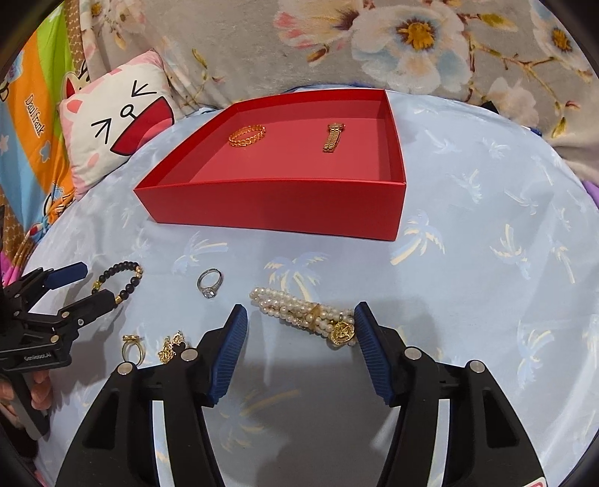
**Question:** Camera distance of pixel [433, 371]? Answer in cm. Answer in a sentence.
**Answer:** From where the picture was taken, pixel [433, 371] is about 6.3 cm away.

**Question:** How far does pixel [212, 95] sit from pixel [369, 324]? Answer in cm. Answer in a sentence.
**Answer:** The real-world distance between pixel [369, 324] and pixel [212, 95] is approximately 63.7 cm.

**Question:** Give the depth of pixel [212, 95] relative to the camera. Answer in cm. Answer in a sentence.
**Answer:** The distance from the camera to pixel [212, 95] is 47.4 cm.

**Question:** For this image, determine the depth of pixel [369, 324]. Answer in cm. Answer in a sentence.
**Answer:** Measured from the camera, pixel [369, 324] is 9.5 cm away.

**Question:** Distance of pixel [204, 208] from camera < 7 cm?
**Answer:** no

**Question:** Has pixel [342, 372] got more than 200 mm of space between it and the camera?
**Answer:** no

